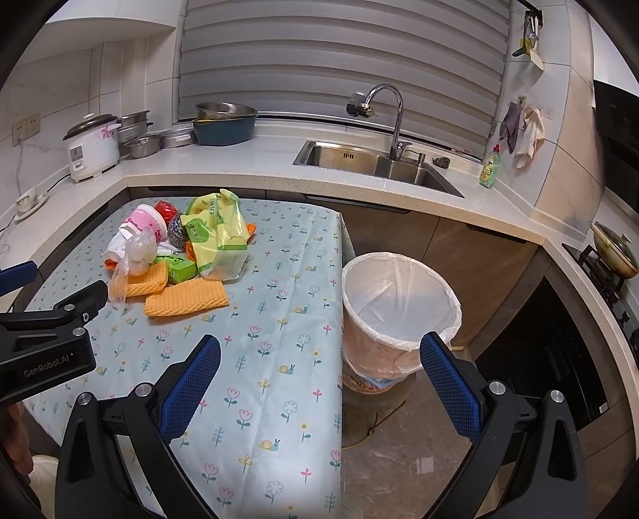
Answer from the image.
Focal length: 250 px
**Give the 3D distance separating point (380, 244) and point (367, 122). Answer in inches.**
Roughly 26.8 inches in a straight line.

**So how far away from us is point (367, 122) in this picture? Answer in inches.**
Estimated at 40.0 inches.

**Does point (221, 81) lie beyond 20 inches of the camera?**
yes

**Compared with point (380, 244), is point (354, 189) closer to the camera?**
yes

**Let me check the distance from point (381, 436) to point (428, 69). Answer in inches.**
Close to 64.3 inches.

**Depth reading at point (214, 297)? Answer in inches.**
Around 13.3 inches.

